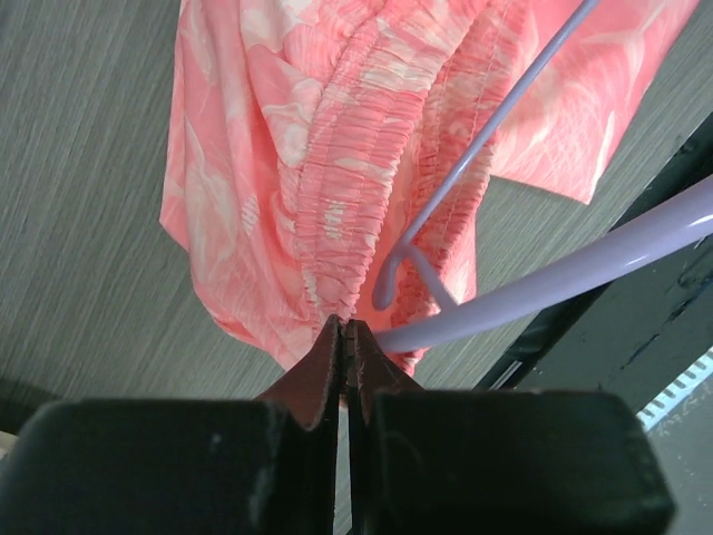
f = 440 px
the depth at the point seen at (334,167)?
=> 16 cm.
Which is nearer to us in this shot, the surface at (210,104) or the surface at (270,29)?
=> The surface at (270,29).
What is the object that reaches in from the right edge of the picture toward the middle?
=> It is a light purple plastic hanger.
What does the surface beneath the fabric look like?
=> Grey with a streaky wood grain
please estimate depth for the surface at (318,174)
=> 16 cm.
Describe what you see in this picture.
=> A dark gripper is at a gathered pink garment with pale markings, with a light purple plastic hanger beside it, over a grey wood-grain surface.
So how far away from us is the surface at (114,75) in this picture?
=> 25 cm.
